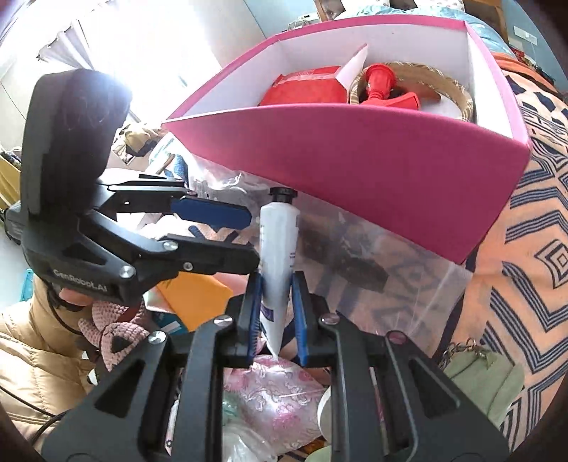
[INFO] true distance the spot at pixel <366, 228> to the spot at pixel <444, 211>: 0.062 m
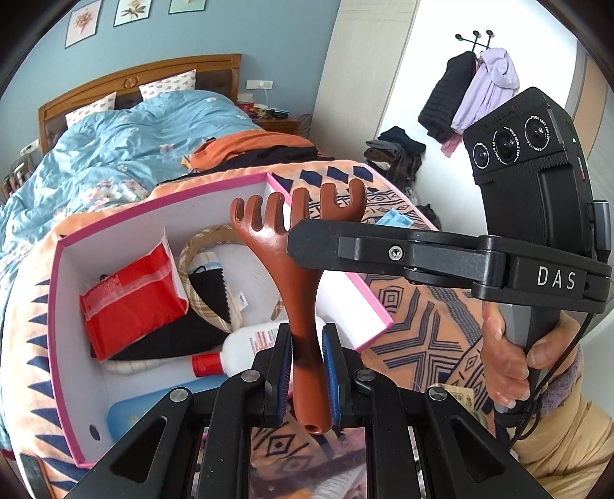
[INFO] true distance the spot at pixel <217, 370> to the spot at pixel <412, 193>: 1.663 m
